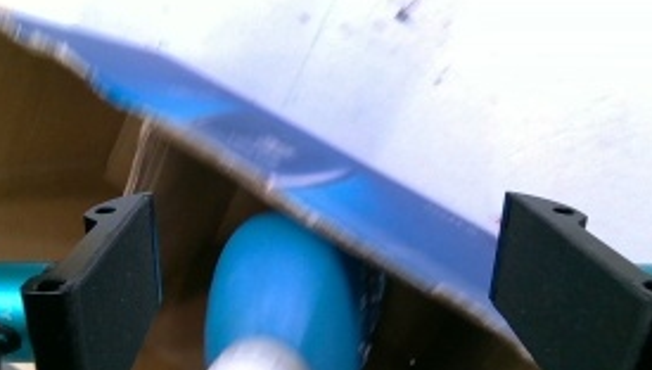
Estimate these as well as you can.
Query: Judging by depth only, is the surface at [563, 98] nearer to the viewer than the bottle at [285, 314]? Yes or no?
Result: No.
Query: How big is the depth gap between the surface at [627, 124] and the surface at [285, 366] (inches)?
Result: Approx. 5.8 in.
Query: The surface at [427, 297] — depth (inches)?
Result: Approx. 12.5 in.
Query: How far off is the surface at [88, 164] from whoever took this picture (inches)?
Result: Approx. 13.0 in.
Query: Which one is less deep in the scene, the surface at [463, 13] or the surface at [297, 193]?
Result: The surface at [297, 193].
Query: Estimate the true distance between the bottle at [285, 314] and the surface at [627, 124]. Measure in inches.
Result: Approx. 9.0 in.
